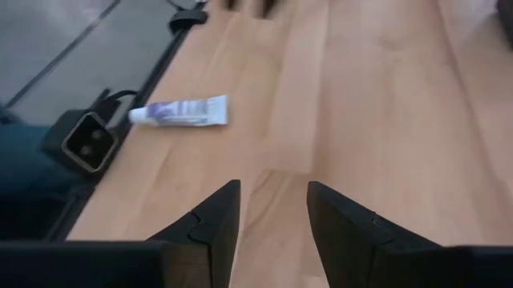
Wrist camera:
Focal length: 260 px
Does aligning the hand with the black frame rail @ (152, 80) involve moving right? Answer in JSON. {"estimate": false}
Report the distance the black frame rail @ (152, 80) lies ahead of the fingertips along the gripper's heading. [inches] Answer in JSON. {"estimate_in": 9.4}
In the wrist-mounted camera's picture, how far above or below the tool's aim does the black frame rail @ (152, 80) appear? [inches] Answer in JSON. Count up as positive. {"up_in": 0.8}
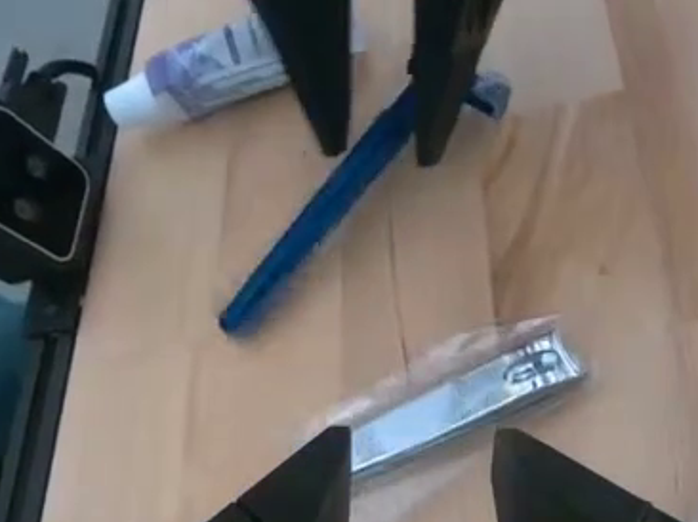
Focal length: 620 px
Does aligning the hand with the wrapped nail clipper @ (460, 397) involve moving right? Answer in JSON. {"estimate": true}
Report the distance the wrapped nail clipper @ (460, 397) lies ahead of the fingertips along the gripper's heading. [inches] Answer in JSON. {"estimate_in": 2.1}
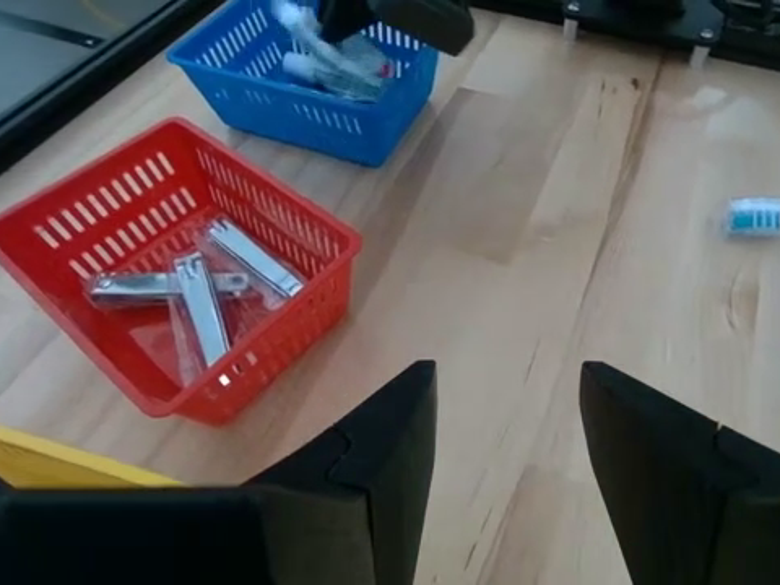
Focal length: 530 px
Does aligning the hand with the red basket @ (168, 278) involve moving right? Answer in JSON. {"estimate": false}
Report the distance the red basket @ (168, 278) lies ahead of the fingertips along the gripper's heading. [inches] Answer in JSON. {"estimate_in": 6.6}
